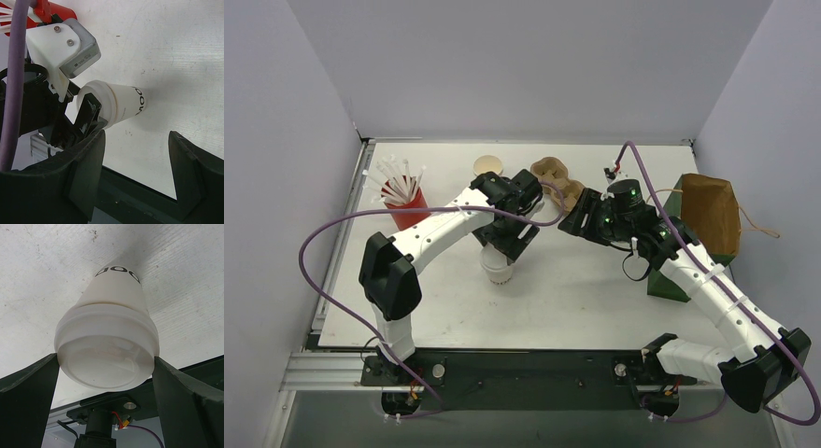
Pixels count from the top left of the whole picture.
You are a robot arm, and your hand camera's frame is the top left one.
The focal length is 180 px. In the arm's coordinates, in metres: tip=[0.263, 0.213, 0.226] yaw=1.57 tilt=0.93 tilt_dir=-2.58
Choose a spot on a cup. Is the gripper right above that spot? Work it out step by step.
Cup: at (124, 101)
Going straight down, the gripper lands at: (210, 109)
Error right in the picture ≈ -0.129 m
Error up in the picture ≈ 0.014 m
Picture right, in the arm's axes = (cos(yaw), sin(yaw)) = (cos(1.57), sin(1.57)) = (0.001, 1.000)
Picture up, in the arm's axes = (-sin(yaw), cos(yaw)) = (-1.000, 0.001)
Move = error right × picture right + error up × picture up = -0.129 × (0.001, 1.000) + 0.014 × (-1.000, 0.001) = (-0.014, -0.129) m
Goal = tip + move = (0.263, 0.213) + (-0.014, -0.129) = (0.249, 0.084) m
Distance to move = √((-0.014)² + (-0.129)²) = 0.130 m
Lined up (within 0.02 m)? 0.130 ≥ 0.02, so no
